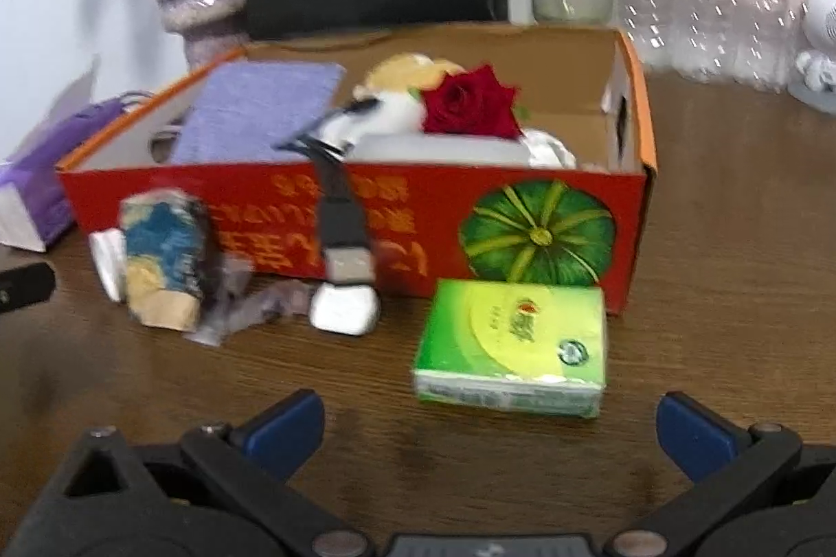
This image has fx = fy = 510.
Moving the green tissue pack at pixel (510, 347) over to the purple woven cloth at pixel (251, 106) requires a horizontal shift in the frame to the left.
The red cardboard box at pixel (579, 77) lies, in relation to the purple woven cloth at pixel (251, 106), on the right side of it in the image.
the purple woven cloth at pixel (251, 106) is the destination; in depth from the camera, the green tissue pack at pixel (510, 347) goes farther
